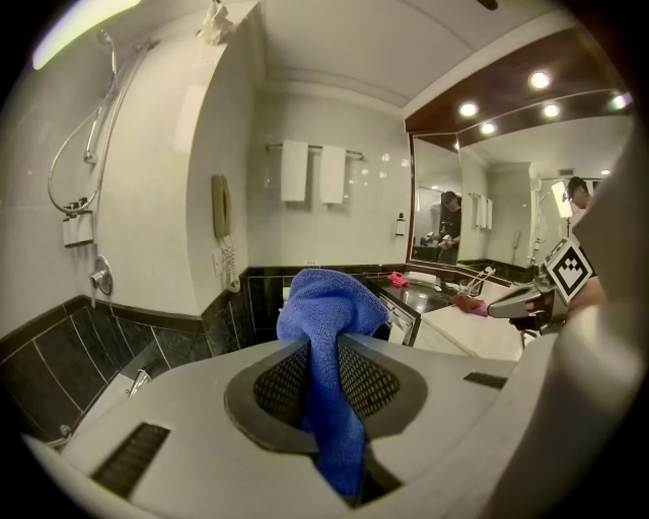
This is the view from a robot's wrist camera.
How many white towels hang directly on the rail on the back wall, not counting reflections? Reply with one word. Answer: Two
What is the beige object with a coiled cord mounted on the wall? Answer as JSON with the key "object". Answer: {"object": "telephone"}
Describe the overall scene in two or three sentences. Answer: This is a wide, fisheye view of a bathroom with pale walls, dark tiles lower down, and a mirror above a counter. A gripper in the foreground holds a cloth, and a shower fitting and a wall phone are on the left. A person is reflected in the mirror, and a device with a black and white square marker is on the right.
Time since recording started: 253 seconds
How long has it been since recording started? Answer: It has been 253 seconds since recording started.
Along the viewing direction, how far away is the blue cloth at (329, 365)? Tell me briefly. Answer: I'd say 9.1 cm.
